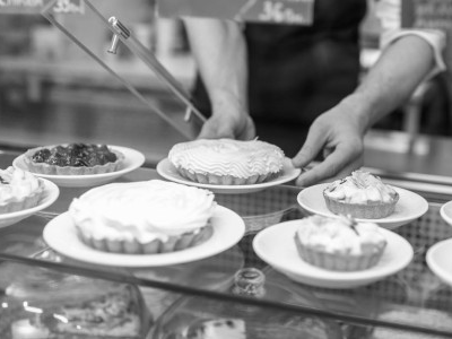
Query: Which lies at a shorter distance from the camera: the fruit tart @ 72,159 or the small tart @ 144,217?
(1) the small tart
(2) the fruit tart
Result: (1)
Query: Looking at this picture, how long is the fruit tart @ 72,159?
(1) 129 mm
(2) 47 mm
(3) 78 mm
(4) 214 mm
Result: (1)
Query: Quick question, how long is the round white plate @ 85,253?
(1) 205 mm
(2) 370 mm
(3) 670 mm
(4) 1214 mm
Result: (1)
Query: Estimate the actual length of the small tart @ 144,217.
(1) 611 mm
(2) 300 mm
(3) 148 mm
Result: (3)
